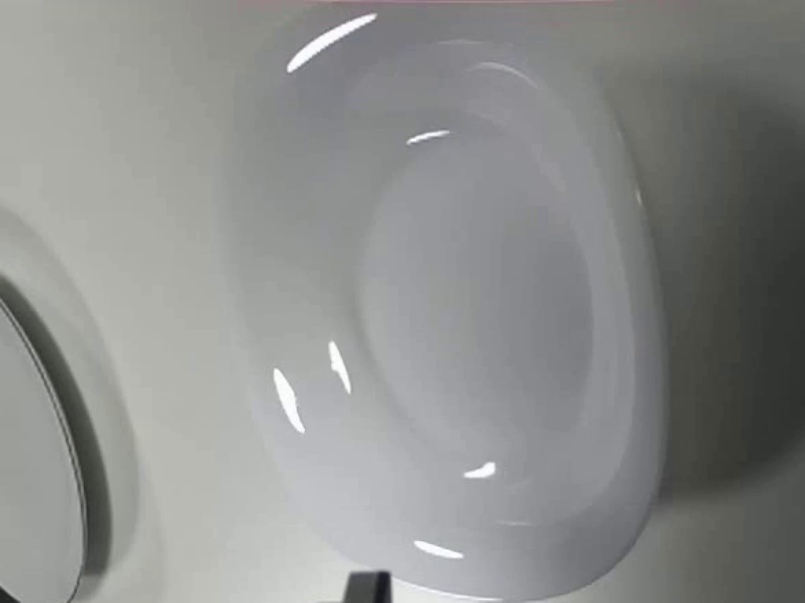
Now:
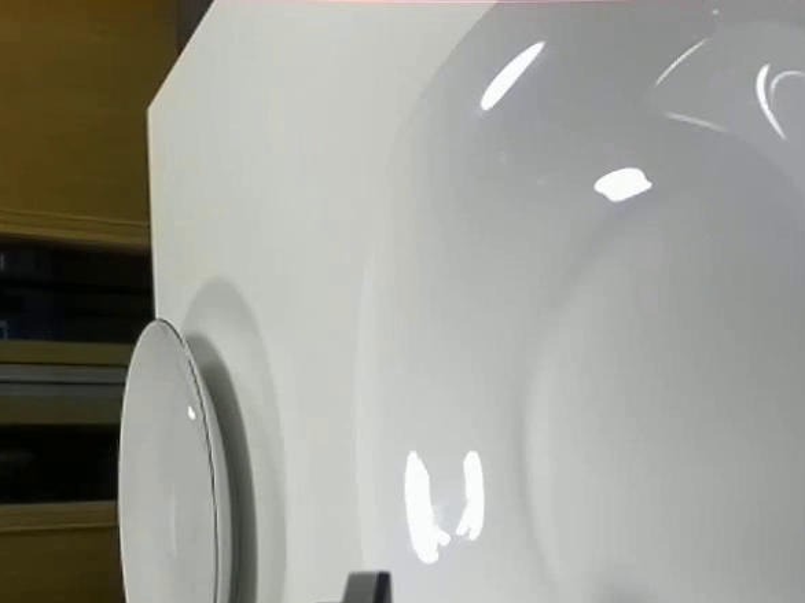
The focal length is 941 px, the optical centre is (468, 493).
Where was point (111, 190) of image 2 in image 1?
out of view
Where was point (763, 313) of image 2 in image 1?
[518, 221]
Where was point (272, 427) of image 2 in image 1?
[88, 334]
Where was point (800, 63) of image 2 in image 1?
[520, 77]
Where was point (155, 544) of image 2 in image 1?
out of view
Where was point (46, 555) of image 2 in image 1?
out of view
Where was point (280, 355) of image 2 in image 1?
[82, 269]
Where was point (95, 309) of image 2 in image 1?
out of view
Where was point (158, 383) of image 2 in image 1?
out of view
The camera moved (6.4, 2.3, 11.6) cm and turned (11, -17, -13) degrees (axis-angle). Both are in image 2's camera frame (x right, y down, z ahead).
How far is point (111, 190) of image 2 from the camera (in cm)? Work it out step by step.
Same point in image 1: out of view, so can't triangulate
Depth ≈ 323.2 cm
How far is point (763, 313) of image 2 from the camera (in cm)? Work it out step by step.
Same point in image 1: (518, 221)
Lens distortion: small
With the camera's turn undone = (518, 221) rotated by (-11, 17, 13) degrees = (846, 448)
Shift in y = 448 - 313 = 135 px
Pixels from centre = 448 - 493 = -45 px
Depth = (focal length × move down - pixels from centre × move ahead) / shift = (941 × 2.3 - (-45) × 11.6) / 135 = (2164.3 - (-522)) / 135 = 2686.3 / 135 = 19.9 cm
